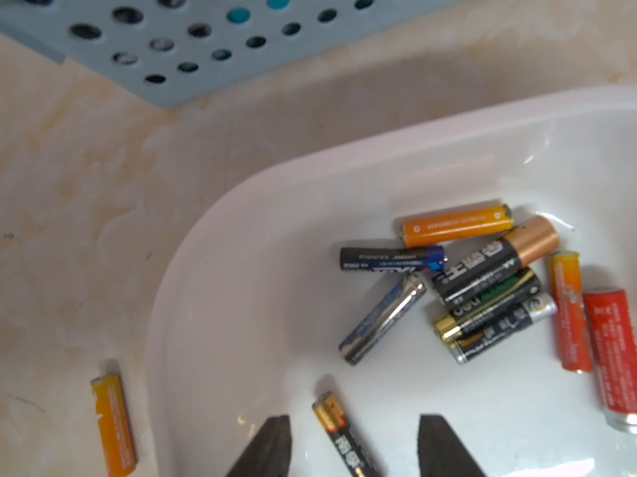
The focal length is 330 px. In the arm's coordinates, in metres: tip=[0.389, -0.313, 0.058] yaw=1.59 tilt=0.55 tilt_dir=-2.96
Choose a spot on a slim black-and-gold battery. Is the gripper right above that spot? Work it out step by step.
Slim black-and-gold battery: pixel (326, 406)
Spot straight below the gripper: (363, 380)
Error right in the picture ≈ -0.015 m
Error up in the picture ≈ -0.009 m
Picture right, in the arm's axes = (cos(yaw), sin(yaw)) = (cos(1.59), sin(1.59)) = (-0.019, 1.000)
Picture up, in the arm's axes = (-sin(yaw), cos(yaw)) = (-1.000, -0.019)
Move = error right · picture right + error up · picture up = -0.015 · (-0.019, 1.000) + (-0.009) · (-1.000, -0.019) = (0.009, -0.015) m
Goal = tip + move = (0.389, -0.313) + (0.009, -0.015) = (0.398, -0.328) m
Length of the move = √(0.009² + (-0.015)²) = 0.017 m
Lined up (within 0.02 m)? 0.017 < 0.02, so yes
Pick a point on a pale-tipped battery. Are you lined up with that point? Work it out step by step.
Pale-tipped battery: pixel (400, 299)
Spot straight below the gripper: (363, 380)
Error right in the picture ≈ 0.017 m
Error up in the picture ≈ 0.034 m
Picture right, in the arm's axes = (cos(yaw), sin(yaw)) = (cos(1.59), sin(1.59)) = (-0.019, 1.000)
Picture up, in the arm's axes = (-sin(yaw), cos(yaw)) = (-1.000, -0.019)
Move = error right · picture right + error up · picture up = 0.017 · (-0.019, 1.000) + 0.034 · (-1.000, -0.019) = (-0.034, 0.016) m
Goal = tip + move = (0.389, -0.313) + (-0.034, 0.016) = (0.355, -0.297) m
Length of the move = √((-0.034)² + 0.016²) = 0.038 m
Lined up (within 0.02 m)? 0.038 ≥ 0.02, so no
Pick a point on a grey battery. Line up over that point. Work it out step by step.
Grey battery: pixel (539, 307)
Spot straight below the gripper: (363, 380)
Error right in the picture ≈ 0.071 m
Error up in the picture ≈ 0.031 m
Picture right, in the arm's axes = (cos(yaw), sin(yaw)) = (cos(1.59), sin(1.59)) = (-0.019, 1.000)
Picture up, in the arm's axes = (-sin(yaw), cos(yaw)) = (-1.000, -0.019)
Move = error right · picture right + error up · picture up = 0.071 · (-0.019, 1.000) + 0.031 · (-1.000, -0.019) = (-0.032, 0.070) m
Goal = tip + move = (0.389, -0.313) + (-0.032, 0.070) = (0.357, -0.243) m
Length of the move = √((-0.032)² + 0.070²) = 0.077 m
Lined up to begin with (within 0.02 m)? 0.077 ≥ 0.02, so no
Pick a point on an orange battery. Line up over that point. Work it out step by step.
Orange battery: pixel (106, 386)
Spot straight below the gripper: (363, 380)
Error right in the picture ≈ -0.117 m
Error up in the picture ≈ -0.004 m
Picture right, in the arm's axes = (cos(yaw), sin(yaw)) = (cos(1.59), sin(1.59)) = (-0.019, 1.000)
Picture up, in the arm's axes = (-sin(yaw), cos(yaw)) = (-1.000, -0.019)
Move = error right · picture right + error up · picture up = -0.117 · (-0.019, 1.000) + (-0.004) · (-1.000, -0.019) = (0.006, -0.117) m
Goal = tip + move = (0.389, -0.313) + (0.006, -0.117) = (0.395, -0.430) m
Length of the move = √(0.006² + (-0.117)²) = 0.117 m
Lined up to begin with (within 0.02 m)? 0.117 ≥ 0.02, so no
